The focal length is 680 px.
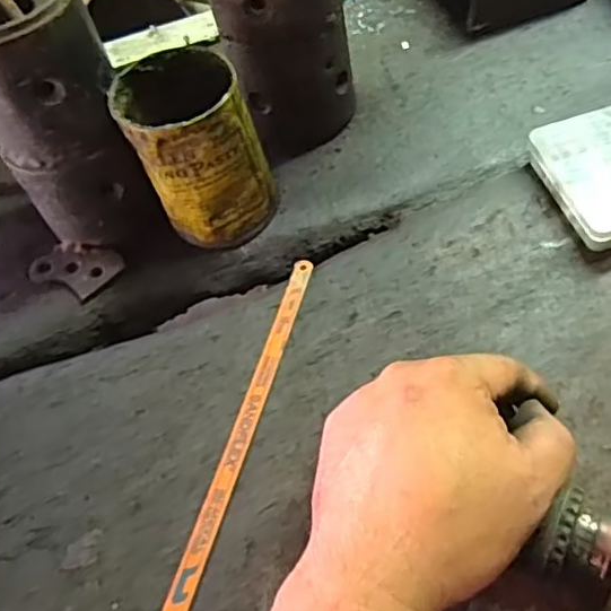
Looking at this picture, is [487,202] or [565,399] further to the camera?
[487,202]

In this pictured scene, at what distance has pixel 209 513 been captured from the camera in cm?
38.5

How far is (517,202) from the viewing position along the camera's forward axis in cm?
45.4

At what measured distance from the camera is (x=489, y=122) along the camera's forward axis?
1.615 feet

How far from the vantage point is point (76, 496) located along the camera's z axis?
0.402m

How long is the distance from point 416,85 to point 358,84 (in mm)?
48

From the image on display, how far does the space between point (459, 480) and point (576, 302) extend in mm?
186

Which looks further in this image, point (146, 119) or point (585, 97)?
point (585, 97)

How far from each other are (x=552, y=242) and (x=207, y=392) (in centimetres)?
23.8

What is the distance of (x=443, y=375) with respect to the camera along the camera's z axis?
0.305 metres

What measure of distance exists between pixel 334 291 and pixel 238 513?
14.3 centimetres

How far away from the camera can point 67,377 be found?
1.470 ft

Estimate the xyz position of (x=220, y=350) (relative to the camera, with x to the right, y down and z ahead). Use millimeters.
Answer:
(-51, 26, 439)

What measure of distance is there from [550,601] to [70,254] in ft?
1.173

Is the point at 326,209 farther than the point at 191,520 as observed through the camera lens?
Yes

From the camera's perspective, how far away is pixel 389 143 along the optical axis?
501 mm

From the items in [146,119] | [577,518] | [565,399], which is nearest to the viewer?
[577,518]

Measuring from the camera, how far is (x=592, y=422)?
1.235ft

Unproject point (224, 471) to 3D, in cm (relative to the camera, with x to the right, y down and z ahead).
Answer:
(-4.2, 8.8, 39.5)

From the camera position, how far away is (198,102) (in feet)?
1.451

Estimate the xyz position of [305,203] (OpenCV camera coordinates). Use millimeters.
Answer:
(0, -73, 485)

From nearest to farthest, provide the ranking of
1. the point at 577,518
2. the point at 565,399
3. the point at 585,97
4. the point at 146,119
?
the point at 577,518, the point at 565,399, the point at 146,119, the point at 585,97

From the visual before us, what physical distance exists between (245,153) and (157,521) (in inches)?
8.41
